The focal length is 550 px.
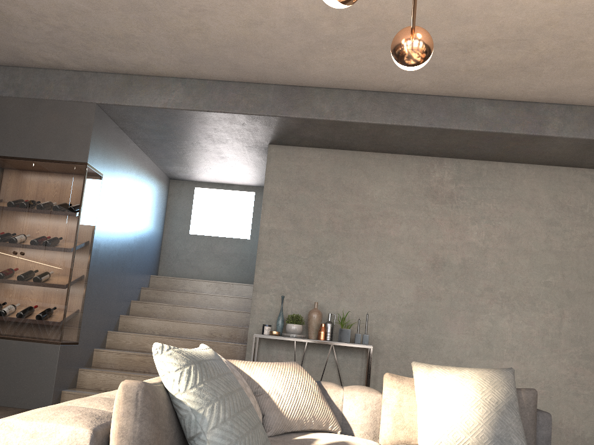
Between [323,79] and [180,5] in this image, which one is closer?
[180,5]

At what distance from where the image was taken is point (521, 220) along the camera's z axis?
5427mm

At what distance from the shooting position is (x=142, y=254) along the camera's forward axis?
21.6 ft

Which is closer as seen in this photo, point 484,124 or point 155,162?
point 484,124

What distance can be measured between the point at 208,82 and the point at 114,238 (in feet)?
6.22

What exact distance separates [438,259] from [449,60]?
191 centimetres

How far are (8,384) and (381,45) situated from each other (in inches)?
163

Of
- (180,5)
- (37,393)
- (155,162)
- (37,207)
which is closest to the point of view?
(180,5)

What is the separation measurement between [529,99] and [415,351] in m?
2.49

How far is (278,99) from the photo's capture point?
503cm

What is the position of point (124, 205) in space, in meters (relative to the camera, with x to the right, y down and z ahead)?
(-1.84, -0.18, 5.91)

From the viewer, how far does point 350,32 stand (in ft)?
13.5

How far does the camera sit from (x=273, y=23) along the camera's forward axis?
13.5 ft

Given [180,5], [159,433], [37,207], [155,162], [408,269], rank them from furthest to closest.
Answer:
[155,162] > [408,269] > [37,207] > [180,5] > [159,433]

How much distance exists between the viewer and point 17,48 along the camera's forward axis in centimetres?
489

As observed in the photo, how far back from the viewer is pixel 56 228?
4.90 m

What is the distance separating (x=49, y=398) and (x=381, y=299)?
123 inches

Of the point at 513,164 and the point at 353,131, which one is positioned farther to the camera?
the point at 513,164

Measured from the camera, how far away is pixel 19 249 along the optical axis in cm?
488

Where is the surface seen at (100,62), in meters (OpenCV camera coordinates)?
(-1.73, -1.40, 4.99)

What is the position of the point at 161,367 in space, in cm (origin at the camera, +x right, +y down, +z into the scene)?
(-36, 39, 144)

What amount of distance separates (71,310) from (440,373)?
3.46 metres

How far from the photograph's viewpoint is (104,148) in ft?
17.6
